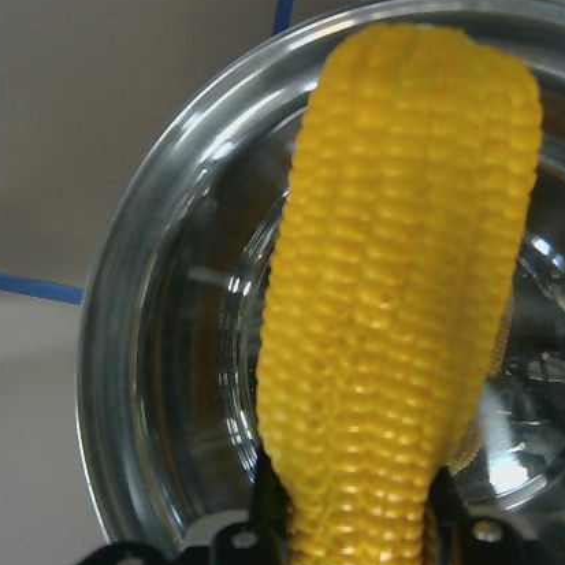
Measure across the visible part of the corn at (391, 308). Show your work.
True size ≈ 4.9 cm
Edge pixels: (270, 282), (497, 332)
Apparent size = √((497 − 270)² + (332 − 282)²) = 232 px
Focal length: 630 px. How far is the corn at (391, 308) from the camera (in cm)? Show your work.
Distance = focal length × true size / apparent size = 630 × 4.9 / 232 = 13.3 cm
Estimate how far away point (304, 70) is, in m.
0.224
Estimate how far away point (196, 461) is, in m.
0.256
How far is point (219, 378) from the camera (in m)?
0.281
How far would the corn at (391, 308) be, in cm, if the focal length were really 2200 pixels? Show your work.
Distance = focal length × true size / apparent size = 2200 × 4.9 / 232 = 46.5 cm
